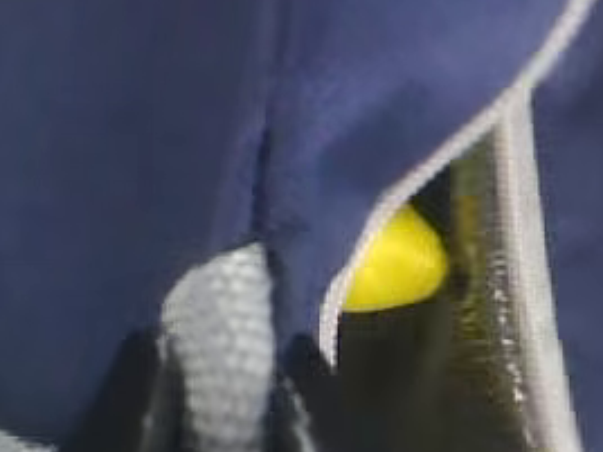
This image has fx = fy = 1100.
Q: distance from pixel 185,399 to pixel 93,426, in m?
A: It's about 0.011 meters.
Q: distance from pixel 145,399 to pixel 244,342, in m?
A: It's about 0.010 meters.
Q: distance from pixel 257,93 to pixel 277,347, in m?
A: It's about 0.025 meters.
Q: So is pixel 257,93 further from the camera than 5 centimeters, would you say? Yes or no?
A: Yes
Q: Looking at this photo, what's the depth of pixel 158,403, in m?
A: 0.099 meters from the camera.
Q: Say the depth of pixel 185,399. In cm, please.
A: It's about 10.3 centimeters away.
